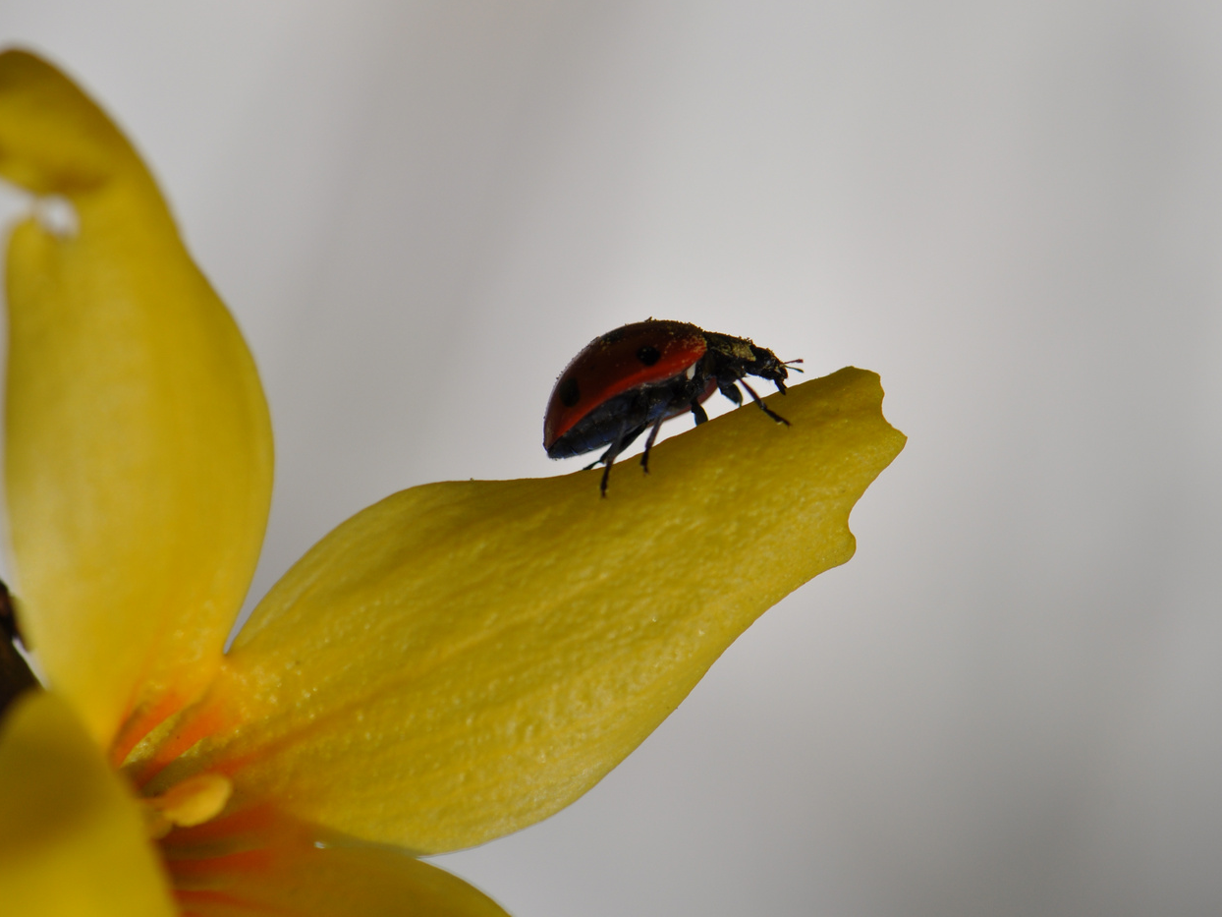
| width of the curled petal at (x=525, y=625) | 0.8 centimetres |
| the ladybug at (x=649, y=386) camera distance | 4.4 centimetres |
| the curled petal at (x=525, y=625) depth | 3.8 centimetres |
